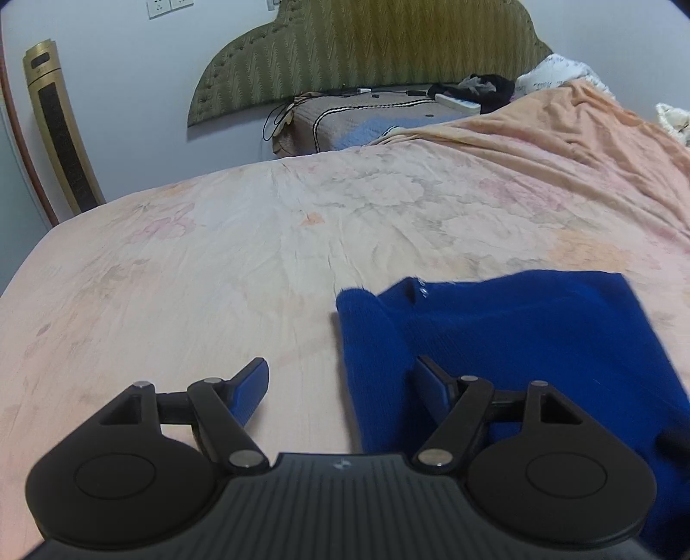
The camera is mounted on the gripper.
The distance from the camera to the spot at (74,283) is 31.0 cm.
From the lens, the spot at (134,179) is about 106.2 cm away.
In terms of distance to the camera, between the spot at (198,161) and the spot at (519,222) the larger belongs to the spot at (198,161).
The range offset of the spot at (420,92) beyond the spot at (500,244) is 77.1 cm.
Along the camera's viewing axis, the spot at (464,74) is 122.6 cm out.
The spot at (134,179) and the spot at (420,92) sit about 118.7 cm from each other.
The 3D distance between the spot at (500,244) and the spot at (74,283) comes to 50.1 cm.
